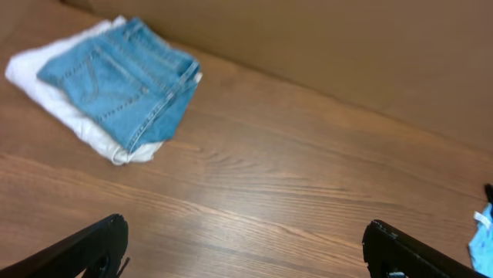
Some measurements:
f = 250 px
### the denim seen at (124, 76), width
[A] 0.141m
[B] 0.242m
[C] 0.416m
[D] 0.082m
[B]

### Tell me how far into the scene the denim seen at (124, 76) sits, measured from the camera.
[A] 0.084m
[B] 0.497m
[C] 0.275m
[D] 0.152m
[B]

